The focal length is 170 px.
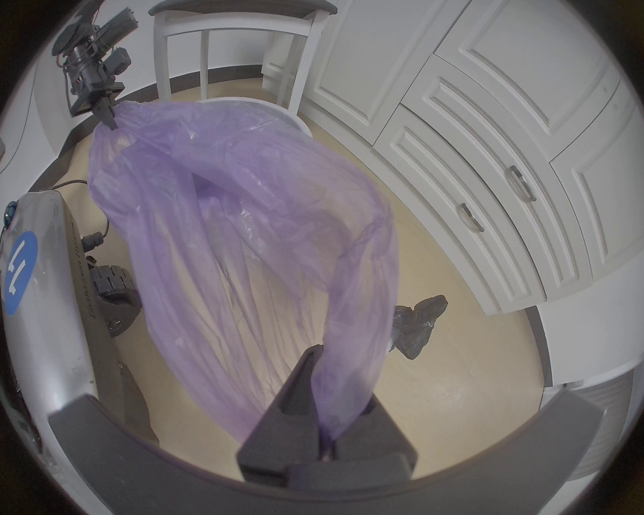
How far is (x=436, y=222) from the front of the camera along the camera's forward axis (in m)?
0.53

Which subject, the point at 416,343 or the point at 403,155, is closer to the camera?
the point at 416,343

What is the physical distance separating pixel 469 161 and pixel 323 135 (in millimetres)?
540

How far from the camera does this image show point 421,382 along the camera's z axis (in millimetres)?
347

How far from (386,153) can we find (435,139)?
0.17 metres

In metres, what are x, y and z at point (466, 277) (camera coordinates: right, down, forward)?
(0.537, 0.069, 0.527)

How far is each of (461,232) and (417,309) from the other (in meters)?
0.40

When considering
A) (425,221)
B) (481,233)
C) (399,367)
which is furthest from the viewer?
(425,221)

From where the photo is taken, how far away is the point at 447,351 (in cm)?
40.5

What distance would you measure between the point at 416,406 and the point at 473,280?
47.3cm

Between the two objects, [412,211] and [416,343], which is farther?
[412,211]

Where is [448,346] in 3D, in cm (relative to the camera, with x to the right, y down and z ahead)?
(38.0, 26.5, 41.3)

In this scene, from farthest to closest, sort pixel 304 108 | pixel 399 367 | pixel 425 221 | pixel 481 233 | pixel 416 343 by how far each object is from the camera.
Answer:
pixel 304 108 > pixel 425 221 > pixel 481 233 > pixel 399 367 > pixel 416 343

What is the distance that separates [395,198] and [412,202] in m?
0.06

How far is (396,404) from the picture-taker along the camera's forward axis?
1.021 ft

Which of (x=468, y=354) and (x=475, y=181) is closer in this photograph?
(x=475, y=181)

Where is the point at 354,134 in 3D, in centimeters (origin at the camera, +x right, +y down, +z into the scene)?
(12.2, -46.5, 56.0)

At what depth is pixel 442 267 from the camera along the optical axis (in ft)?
1.73

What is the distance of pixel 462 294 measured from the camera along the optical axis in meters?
0.51

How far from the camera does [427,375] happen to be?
360 mm

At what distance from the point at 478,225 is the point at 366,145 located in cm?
46.5

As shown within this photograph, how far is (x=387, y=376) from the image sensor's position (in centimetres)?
33.3

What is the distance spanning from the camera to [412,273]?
0.47m
